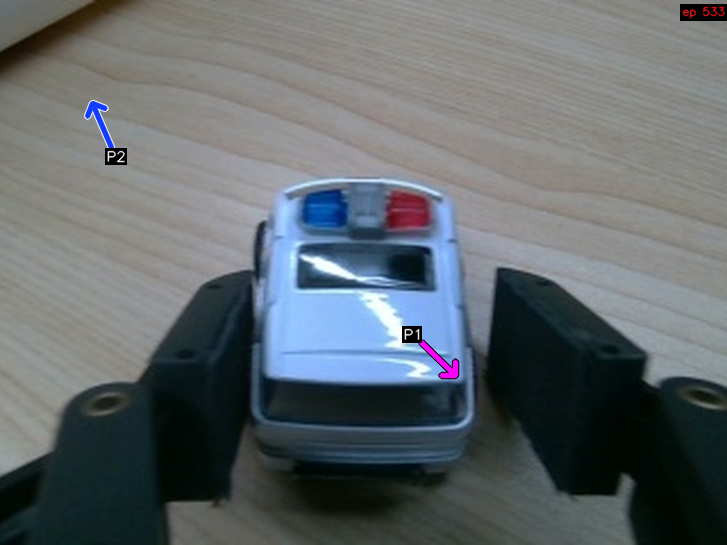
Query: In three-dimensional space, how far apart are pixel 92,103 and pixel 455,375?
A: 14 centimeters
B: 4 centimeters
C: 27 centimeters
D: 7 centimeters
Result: A
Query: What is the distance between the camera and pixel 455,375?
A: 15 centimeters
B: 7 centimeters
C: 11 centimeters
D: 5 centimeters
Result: B
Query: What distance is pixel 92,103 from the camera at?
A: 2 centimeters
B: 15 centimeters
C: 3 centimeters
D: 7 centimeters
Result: B
